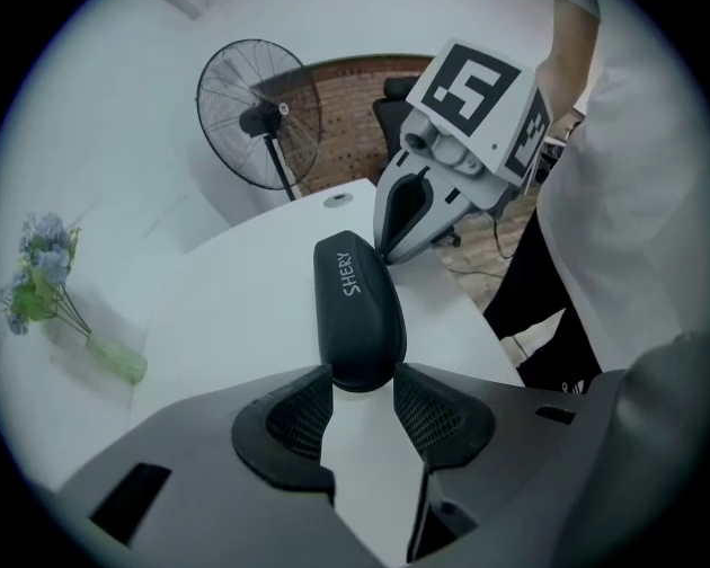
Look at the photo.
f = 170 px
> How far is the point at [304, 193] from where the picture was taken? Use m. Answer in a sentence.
From the look of it, the point at [304, 193] is 1.63 metres from the camera.
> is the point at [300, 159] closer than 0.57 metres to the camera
no
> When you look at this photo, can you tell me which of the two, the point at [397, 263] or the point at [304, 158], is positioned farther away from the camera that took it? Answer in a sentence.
Of the point at [397, 263] and the point at [304, 158], the camera is farther from the point at [304, 158].
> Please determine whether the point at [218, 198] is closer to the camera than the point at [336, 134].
yes
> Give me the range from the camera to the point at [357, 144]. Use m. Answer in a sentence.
The point at [357, 144] appears at a camera distance of 1.35 metres.
